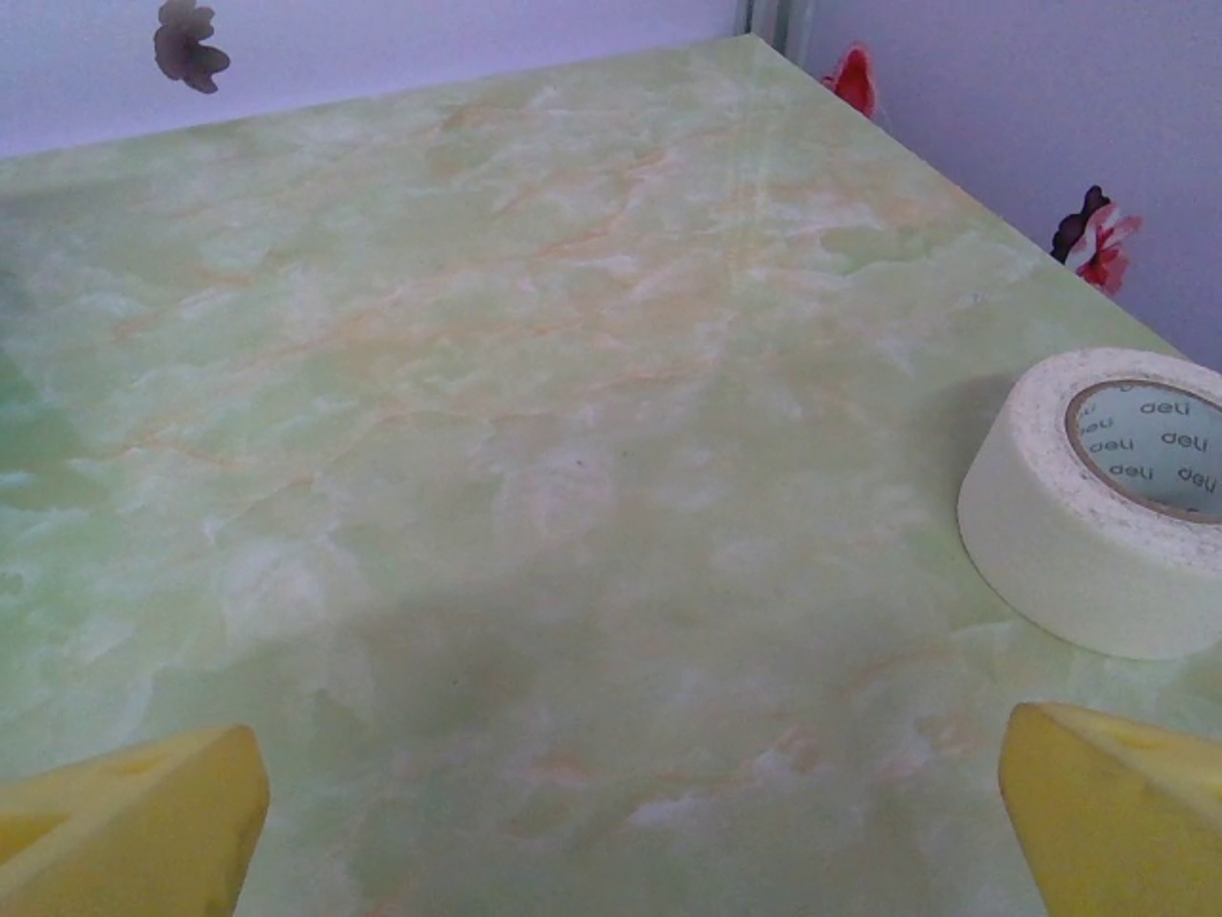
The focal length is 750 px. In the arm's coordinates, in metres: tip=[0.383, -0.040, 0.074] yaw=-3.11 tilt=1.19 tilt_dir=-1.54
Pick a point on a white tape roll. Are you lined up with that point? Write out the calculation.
White tape roll: at (1093, 486)
Spot straight below the gripper: (635, 885)
Gap right in the image ≈ 0.098 m
Gap up in the image ≈ 0.064 m
Image right, in the arm's axes = (cos(yaw), sin(yaw)) = (cos(-3.11), sin(-3.11)) = (-1.000, -0.032)
Image up, in the arm's axes = (-sin(yaw), cos(yaw)) = (0.032, -1.000)
Move = gap right × image right + gap up × image up = 0.098 × (-1.000, -0.032) + 0.064 × (0.032, -1.000) = (-0.096, -0.067) m
New position = tip + move = (0.383, -0.040) + (-0.096, -0.067) = (0.287, -0.107) m
Length of the move = √((-0.096)² + (-0.067)²) = 0.117 m
Lined up (within 0.02 m)? 0.117 ≥ 0.02, so no
